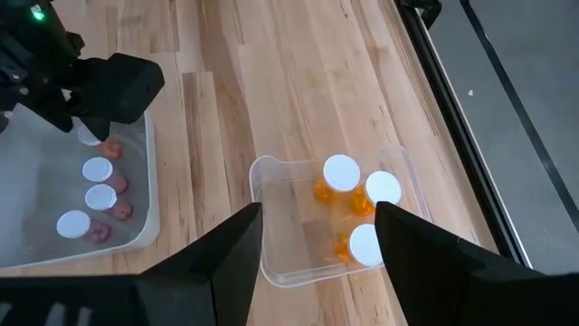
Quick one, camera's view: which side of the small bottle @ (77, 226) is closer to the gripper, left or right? Right
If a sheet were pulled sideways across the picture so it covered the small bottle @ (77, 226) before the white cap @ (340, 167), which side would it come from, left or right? Left
